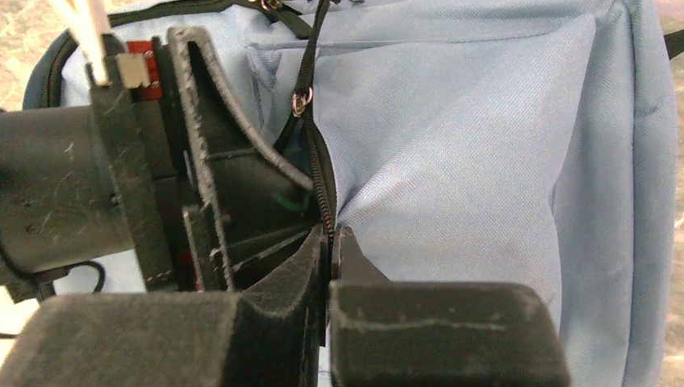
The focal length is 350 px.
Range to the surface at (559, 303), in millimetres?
199 mm
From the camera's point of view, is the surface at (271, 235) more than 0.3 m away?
No
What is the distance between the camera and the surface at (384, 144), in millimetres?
190 mm
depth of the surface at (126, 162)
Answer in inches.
4 in
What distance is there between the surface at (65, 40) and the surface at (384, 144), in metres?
0.25 m
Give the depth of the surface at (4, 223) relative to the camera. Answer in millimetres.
109 mm
